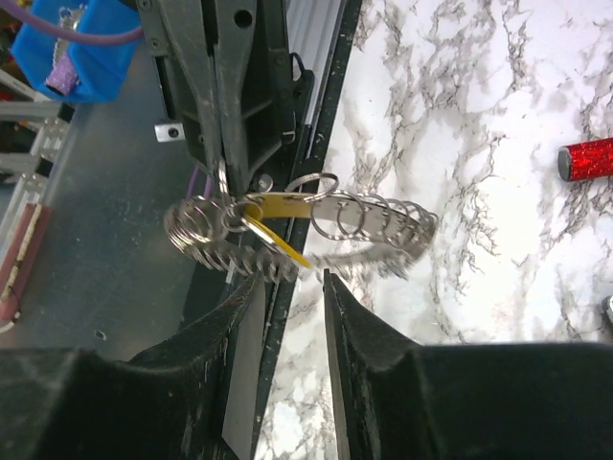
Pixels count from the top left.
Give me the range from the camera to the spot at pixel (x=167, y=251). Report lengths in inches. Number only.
22.1

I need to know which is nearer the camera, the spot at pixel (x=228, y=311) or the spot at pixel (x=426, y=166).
spot at pixel (x=228, y=311)

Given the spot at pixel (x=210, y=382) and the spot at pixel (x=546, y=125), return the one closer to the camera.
spot at pixel (x=210, y=382)

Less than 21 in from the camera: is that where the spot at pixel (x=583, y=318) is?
yes

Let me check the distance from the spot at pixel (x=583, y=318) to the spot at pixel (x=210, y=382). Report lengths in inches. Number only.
16.7

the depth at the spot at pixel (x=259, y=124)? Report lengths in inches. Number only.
8.0

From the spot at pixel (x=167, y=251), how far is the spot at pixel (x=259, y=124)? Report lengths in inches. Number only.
16.3

